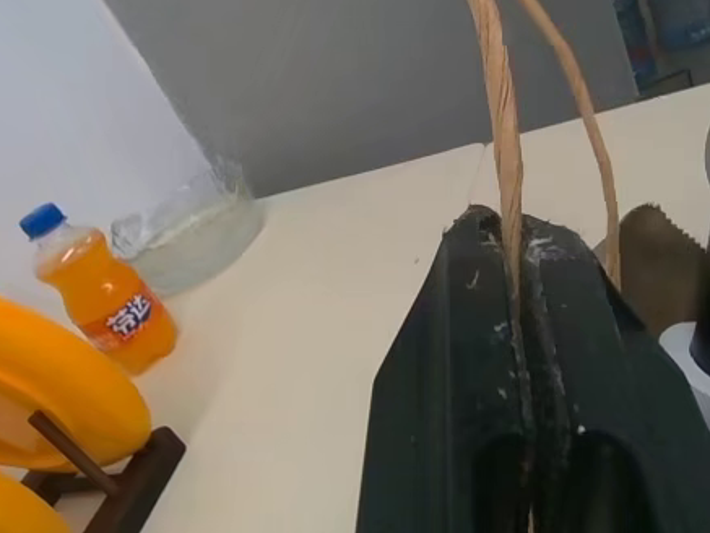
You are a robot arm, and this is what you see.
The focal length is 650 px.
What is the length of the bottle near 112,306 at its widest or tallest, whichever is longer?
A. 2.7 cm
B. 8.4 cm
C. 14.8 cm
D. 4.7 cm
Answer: C
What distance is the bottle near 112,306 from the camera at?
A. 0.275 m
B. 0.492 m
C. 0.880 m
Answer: B
